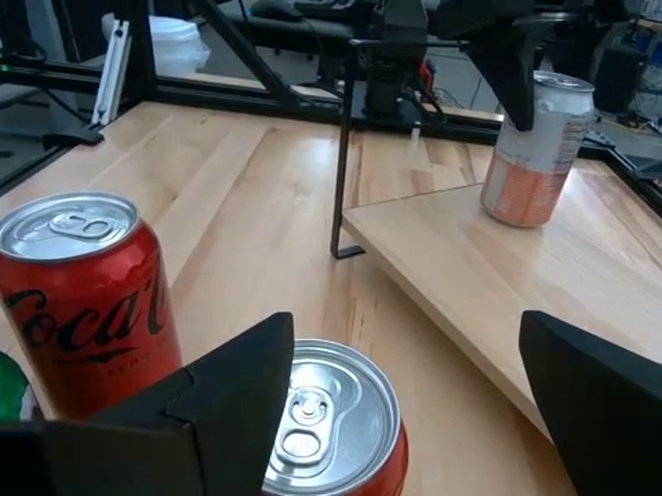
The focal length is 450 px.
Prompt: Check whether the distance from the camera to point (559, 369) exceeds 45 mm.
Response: Yes

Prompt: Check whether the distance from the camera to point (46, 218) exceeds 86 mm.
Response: Yes

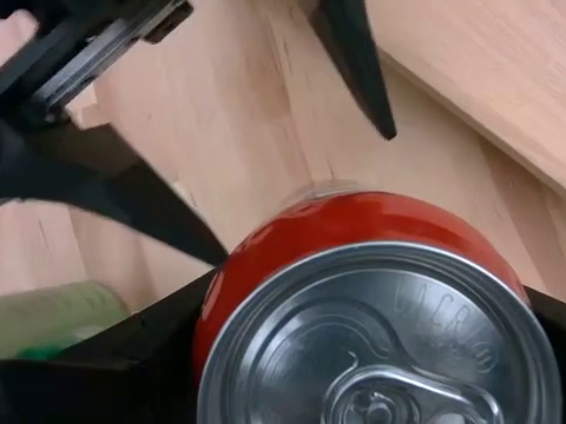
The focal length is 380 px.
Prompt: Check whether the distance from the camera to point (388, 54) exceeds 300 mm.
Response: No

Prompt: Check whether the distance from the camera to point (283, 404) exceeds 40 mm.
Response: Yes

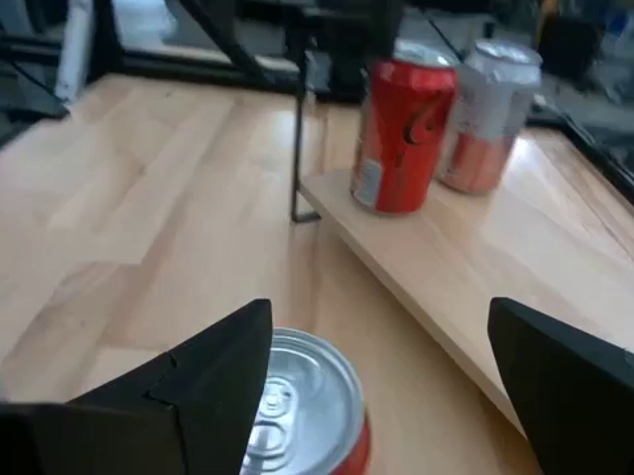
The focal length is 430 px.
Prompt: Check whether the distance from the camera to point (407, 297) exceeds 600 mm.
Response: No

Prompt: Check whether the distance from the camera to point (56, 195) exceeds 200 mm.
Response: Yes

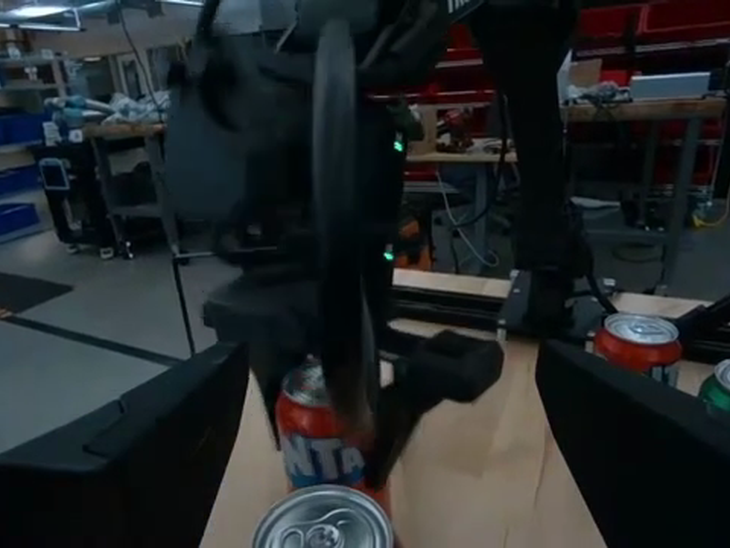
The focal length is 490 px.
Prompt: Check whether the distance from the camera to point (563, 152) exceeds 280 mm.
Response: Yes

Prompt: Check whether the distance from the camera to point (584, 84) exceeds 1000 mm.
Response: Yes

